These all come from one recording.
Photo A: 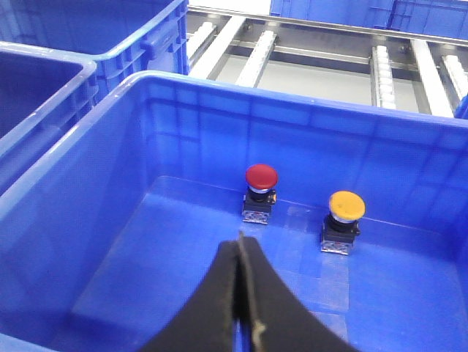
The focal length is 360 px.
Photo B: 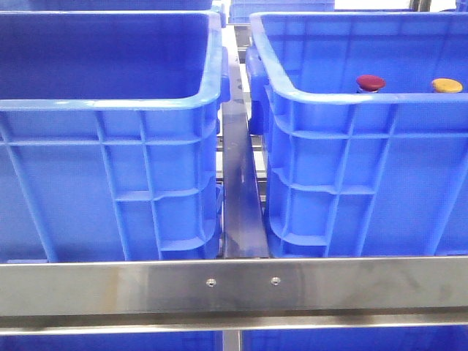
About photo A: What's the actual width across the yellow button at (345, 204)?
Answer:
0.039 m
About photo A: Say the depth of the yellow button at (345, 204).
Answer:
0.397 m
